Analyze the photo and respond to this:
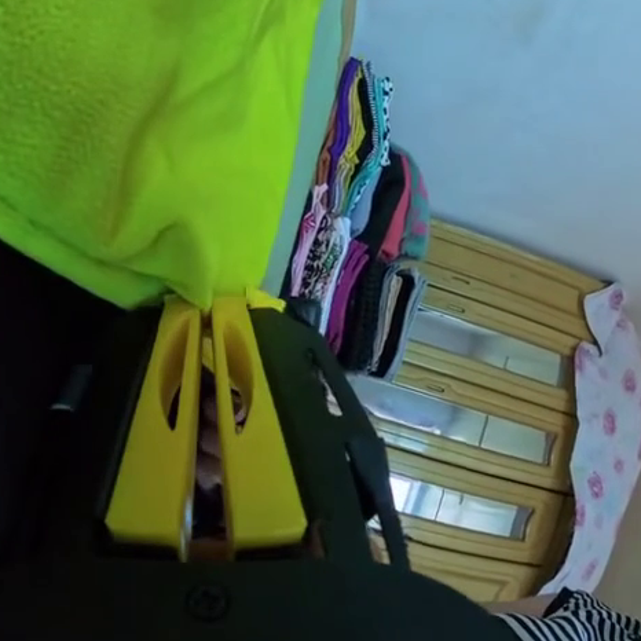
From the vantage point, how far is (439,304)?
192.0 centimetres

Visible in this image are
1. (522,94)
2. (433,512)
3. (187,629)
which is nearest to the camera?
(187,629)

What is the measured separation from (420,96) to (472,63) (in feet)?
0.84

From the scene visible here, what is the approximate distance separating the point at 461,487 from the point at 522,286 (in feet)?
3.51

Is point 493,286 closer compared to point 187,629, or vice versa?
point 187,629

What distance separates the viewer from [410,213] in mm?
1545

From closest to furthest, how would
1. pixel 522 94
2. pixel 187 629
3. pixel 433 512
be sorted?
pixel 187 629 < pixel 522 94 < pixel 433 512

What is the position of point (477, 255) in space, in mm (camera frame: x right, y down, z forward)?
(848, -332, 2000)

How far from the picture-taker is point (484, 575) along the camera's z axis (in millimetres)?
1719

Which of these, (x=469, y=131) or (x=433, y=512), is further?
(x=433, y=512)

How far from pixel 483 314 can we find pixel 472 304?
7.8 centimetres

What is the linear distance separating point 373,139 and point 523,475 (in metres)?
1.81

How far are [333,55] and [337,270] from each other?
50.4 centimetres

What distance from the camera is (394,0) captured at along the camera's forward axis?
0.97m

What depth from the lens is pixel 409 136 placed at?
5.122 feet

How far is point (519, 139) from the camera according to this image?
139.1 centimetres

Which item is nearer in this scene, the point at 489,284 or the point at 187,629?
the point at 187,629

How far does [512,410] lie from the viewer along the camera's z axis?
1927 millimetres

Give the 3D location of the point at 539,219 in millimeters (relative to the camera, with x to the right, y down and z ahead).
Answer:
(1152, -490, 1835)

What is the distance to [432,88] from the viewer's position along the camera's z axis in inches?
50.43

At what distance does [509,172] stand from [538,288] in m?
0.73

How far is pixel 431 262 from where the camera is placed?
1.95 meters

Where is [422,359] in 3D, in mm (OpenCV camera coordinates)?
(506, 188, 1893)
